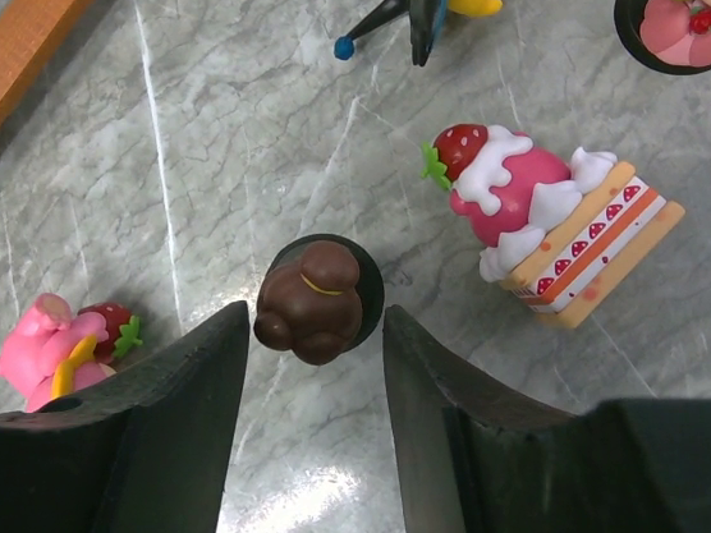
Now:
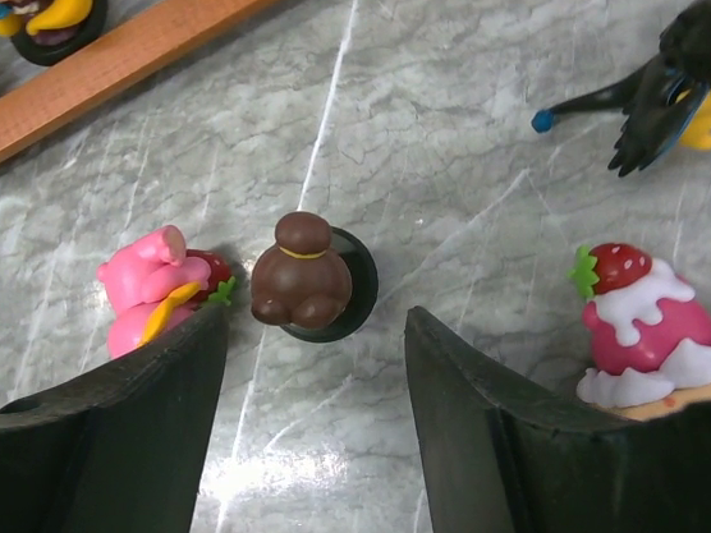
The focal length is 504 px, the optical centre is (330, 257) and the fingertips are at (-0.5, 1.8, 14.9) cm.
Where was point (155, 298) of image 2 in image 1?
[54, 368]
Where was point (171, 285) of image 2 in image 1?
[66, 349]
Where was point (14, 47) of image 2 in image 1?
out of view
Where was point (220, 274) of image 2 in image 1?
[117, 318]
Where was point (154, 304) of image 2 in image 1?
[54, 374]
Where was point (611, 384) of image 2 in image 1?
[496, 254]
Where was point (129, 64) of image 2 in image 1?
out of view
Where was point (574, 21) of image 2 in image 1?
out of view
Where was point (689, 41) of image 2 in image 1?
out of view
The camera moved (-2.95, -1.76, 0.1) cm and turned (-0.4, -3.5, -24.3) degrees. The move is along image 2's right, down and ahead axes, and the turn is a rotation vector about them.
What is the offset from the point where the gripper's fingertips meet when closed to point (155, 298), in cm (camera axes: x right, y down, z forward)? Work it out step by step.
In image 1: (54, 368)
Lens distortion: small
Without the rotation = (54, 368) rotated by (0.4, 3.5, 24.3) degrees = (73, 248)
Parallax in x = 73 - 155 = -82 px
Pixels from centre = 73 - 330 = -257 px
Depth = (focal length * move right - pixels from centre * move ahead) / parallax = (504 * (-2.95) - (-257) * 0.1) / (-82) = (-1486.8 - (-25.7)) / (-82) = -1461.1 / (-82) = 17.8 cm
Right of the camera = (x - centre x) * depth / focal length = (155 - 330) * 17.8 / 504 = -6.2 cm
Down from the camera = (y - centre y) * depth / focal length = (298 - 257) * 17.8 / 504 = 1.4 cm
From the fingertips = (right, down, depth) - fingertips = (-6.2, 1.4, 17.8) - (-0.5, 1.8, 14.9) = (-5.7, -0.4, 2.9) cm
Is that point where the fingertips would close? no
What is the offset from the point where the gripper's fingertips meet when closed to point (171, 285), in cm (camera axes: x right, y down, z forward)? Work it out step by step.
In image 1: (66, 349)
Lens distortion: small
Without the rotation = (66, 349) rotated by (0.4, 3.5, 24.3) degrees = (90, 236)
Parallax in x = 90 - 171 = -81 px
Pixels from centre = 90 - 330 = -240 px
Depth = (focal length * move right - pixels from centre * move ahead) / parallax = (504 * (-2.95) - (-240) * 0.1) / (-81) = (-1486.8 - (-24)) / (-81) = -1462.8 / (-81) = 18.1 cm
Right of the camera = (x - centre x) * depth / focal length = (171 - 330) * 18.1 / 504 = -5.7 cm
Down from the camera = (y - centre y) * depth / focal length = (285 - 257) * 18.1 / 504 = 1.0 cm
From the fingertips = (right, down, depth) - fingertips = (-5.7, 1.0, 18.1) - (-0.5, 1.8, 14.9) = (-5.2, -0.8, 3.2) cm
Is that point where the fingertips would close? no
